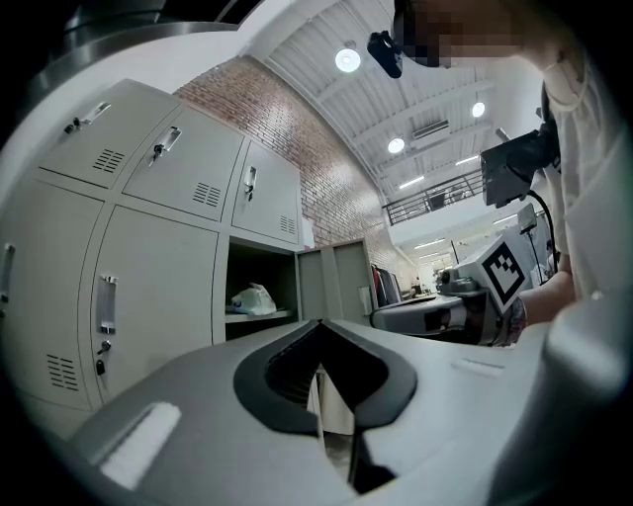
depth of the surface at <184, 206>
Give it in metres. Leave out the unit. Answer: 0.284
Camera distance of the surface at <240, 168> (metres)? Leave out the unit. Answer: 0.444
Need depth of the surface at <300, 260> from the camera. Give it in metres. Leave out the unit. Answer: 0.548
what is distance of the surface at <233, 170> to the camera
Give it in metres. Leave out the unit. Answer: 0.419
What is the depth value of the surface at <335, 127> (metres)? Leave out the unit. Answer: 3.098
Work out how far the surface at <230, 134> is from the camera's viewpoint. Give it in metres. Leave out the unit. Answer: 0.430
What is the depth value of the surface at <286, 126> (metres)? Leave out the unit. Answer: 1.538
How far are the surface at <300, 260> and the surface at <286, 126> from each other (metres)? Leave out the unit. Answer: 1.906
